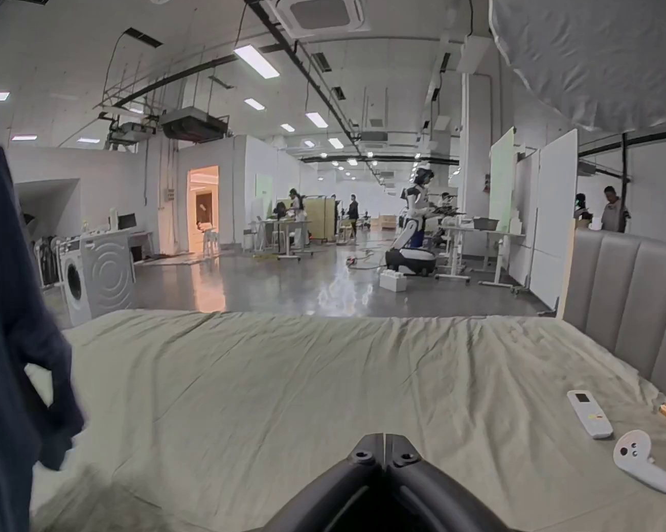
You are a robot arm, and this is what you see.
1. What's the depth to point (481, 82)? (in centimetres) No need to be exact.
Seen from the camera, point (481, 82) lies at a depth of 484 centimetres.
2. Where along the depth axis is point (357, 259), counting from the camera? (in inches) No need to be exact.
In camera coordinates, point (357, 259) has a depth of 206 inches.
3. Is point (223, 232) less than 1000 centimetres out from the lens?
Yes.
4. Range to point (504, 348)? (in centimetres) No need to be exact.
The range from the camera to point (504, 348) is 66 centimetres.
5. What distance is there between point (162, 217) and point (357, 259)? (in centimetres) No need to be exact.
The 3D distance between point (162, 217) and point (357, 259) comes to 531 centimetres.
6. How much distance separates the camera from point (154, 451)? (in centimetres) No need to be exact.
Measured from the camera, point (154, 451) is 35 centimetres away.
